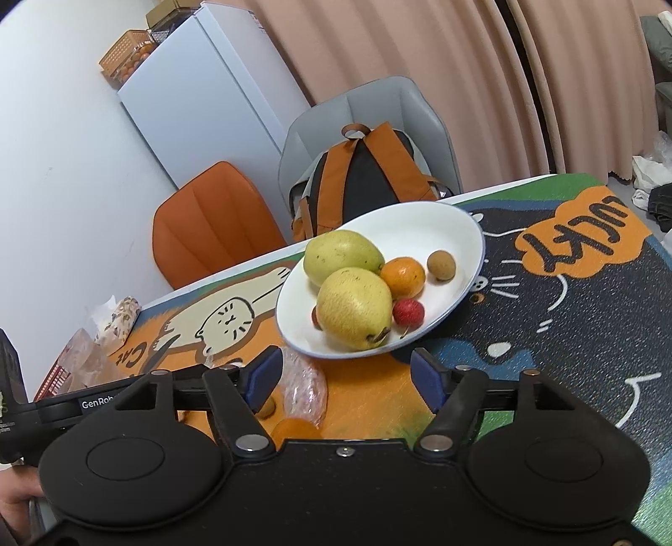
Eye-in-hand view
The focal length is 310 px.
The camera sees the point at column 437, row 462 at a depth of five centimetres.
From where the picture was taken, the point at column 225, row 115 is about ninety-two centimetres away.
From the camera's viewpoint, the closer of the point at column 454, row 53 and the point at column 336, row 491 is the point at column 336, row 491.
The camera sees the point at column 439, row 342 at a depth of twenty-three centimetres.
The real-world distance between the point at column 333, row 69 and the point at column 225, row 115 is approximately fifty-seven centimetres.
